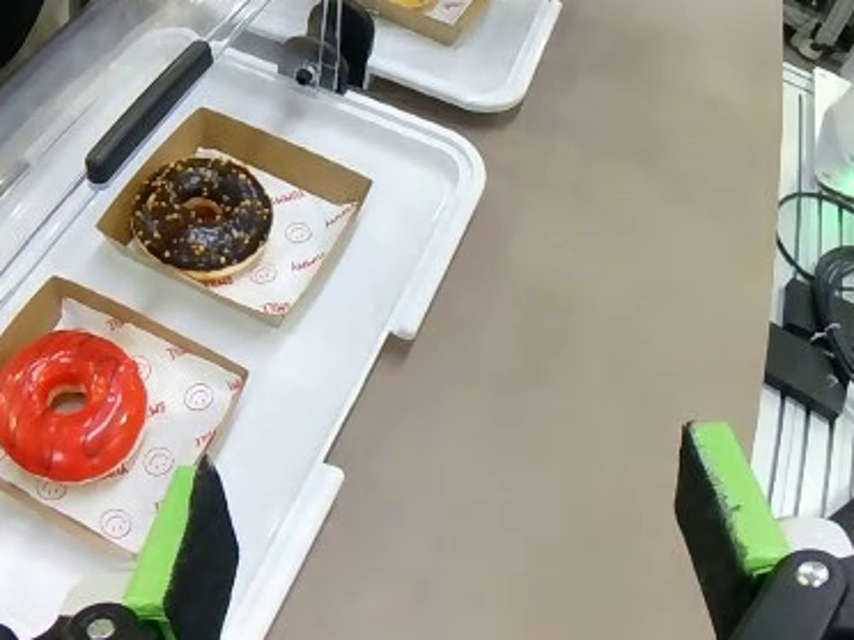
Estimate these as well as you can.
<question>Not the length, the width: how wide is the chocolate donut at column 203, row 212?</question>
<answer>The chocolate donut at column 203, row 212: about 0.087 metres.</answer>
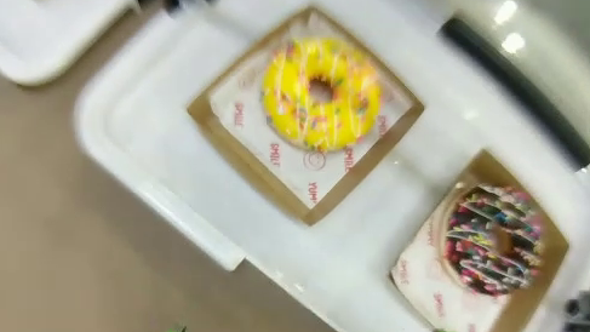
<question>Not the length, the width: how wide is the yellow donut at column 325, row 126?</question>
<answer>The yellow donut at column 325, row 126: about 0.091 metres.</answer>
